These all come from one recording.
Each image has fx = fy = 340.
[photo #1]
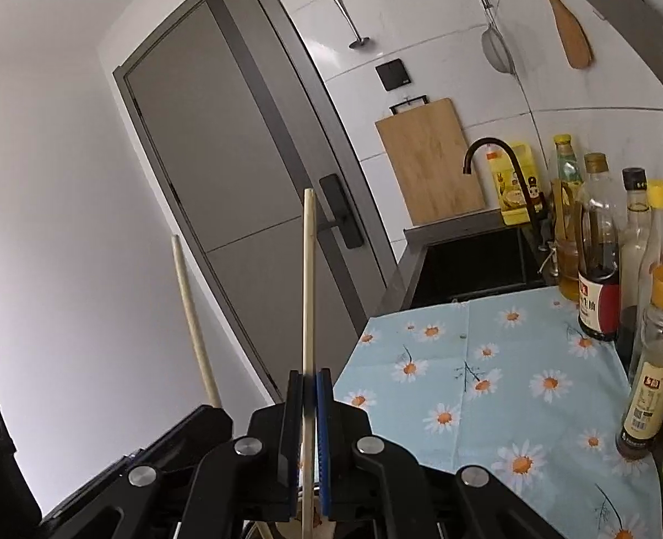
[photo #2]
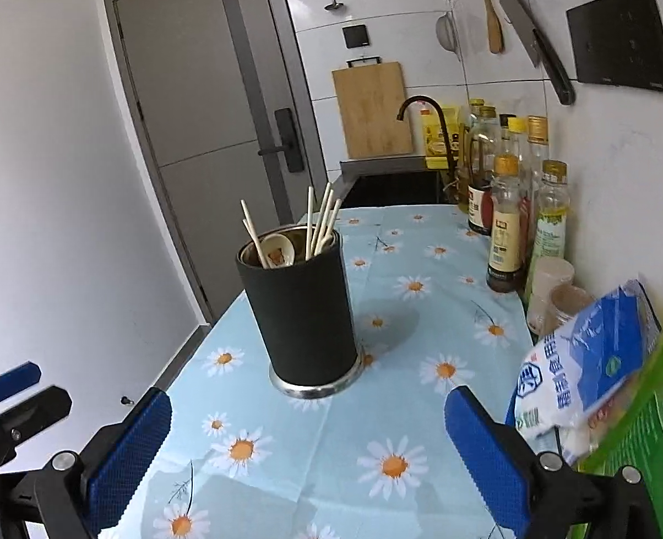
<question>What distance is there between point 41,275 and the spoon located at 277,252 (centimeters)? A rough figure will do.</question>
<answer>about 128 centimetres</answer>
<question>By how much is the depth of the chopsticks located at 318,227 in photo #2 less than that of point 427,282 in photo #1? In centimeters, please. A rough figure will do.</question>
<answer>50 centimetres</answer>
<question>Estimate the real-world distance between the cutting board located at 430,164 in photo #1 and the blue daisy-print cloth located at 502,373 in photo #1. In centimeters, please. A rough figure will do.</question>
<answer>about 75 centimetres</answer>
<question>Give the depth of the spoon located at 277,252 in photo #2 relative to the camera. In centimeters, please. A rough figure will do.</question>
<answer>about 38 centimetres</answer>
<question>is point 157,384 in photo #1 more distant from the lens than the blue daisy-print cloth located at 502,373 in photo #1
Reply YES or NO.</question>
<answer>YES</answer>
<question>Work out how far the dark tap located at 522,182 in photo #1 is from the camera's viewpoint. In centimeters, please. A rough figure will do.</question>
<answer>about 79 centimetres</answer>
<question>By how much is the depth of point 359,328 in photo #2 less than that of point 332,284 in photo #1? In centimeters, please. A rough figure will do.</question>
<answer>92 centimetres</answer>
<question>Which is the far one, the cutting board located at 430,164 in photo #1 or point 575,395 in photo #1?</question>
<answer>the cutting board located at 430,164 in photo #1</answer>
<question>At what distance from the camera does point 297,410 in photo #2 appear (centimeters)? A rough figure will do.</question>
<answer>about 35 centimetres</answer>
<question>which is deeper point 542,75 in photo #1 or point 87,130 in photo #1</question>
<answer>point 87,130 in photo #1</answer>
